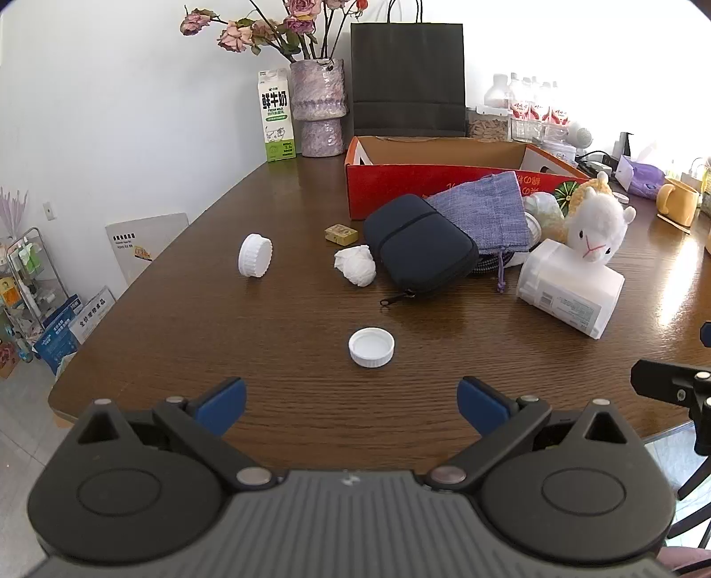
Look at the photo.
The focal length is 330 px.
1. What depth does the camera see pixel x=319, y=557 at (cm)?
The depth is 3.8 cm.
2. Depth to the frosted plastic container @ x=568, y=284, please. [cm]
About 22.1 cm from the camera.
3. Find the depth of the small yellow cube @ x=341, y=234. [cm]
I'd estimate 35.3 cm.
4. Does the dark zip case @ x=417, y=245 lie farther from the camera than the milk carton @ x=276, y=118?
No
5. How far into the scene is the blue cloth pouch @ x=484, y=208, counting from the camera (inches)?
11.3 in, roughly.
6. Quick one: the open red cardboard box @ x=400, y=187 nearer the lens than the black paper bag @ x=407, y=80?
Yes
